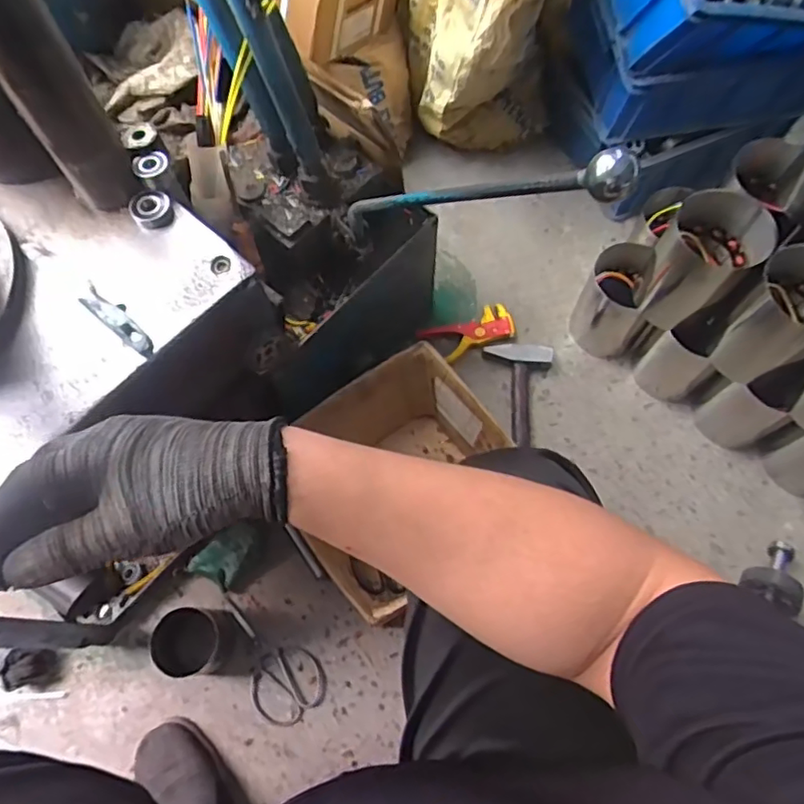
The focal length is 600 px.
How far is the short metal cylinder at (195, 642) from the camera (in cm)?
84.0
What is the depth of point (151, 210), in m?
0.60
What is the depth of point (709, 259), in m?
0.78
